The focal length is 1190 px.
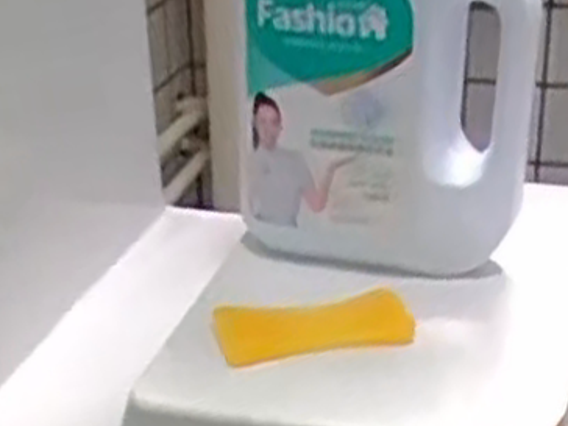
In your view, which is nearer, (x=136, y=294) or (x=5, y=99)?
(x=136, y=294)

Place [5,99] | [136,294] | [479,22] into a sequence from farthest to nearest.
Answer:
[5,99], [136,294], [479,22]

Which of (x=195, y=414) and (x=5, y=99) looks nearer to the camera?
(x=195, y=414)

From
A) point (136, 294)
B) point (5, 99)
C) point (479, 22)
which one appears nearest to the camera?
point (479, 22)

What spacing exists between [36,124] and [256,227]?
1.285ft

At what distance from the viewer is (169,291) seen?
85.7 cm

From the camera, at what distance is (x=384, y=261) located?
707mm

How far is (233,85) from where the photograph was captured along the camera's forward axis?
54.89 inches

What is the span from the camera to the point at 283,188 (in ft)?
2.34

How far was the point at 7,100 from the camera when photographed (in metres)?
0.98

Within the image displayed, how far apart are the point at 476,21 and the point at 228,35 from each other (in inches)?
28.33

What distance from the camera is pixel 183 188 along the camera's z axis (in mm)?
1413

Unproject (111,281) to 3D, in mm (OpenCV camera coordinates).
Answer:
(-120, 48, 829)

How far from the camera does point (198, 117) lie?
155.8 cm

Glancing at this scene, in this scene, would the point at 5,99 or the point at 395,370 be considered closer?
the point at 395,370

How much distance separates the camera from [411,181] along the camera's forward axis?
2.266 ft

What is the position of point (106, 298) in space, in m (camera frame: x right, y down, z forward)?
(-0.122, 0.059, 0.820)

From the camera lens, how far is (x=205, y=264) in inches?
34.91

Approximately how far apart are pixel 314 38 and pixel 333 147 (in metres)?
0.06

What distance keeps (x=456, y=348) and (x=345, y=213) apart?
107 mm

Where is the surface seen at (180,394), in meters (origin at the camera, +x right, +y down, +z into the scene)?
(-0.052, 0.091, 0.595)

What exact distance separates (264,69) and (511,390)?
22.9 cm

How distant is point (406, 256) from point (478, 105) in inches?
3.96
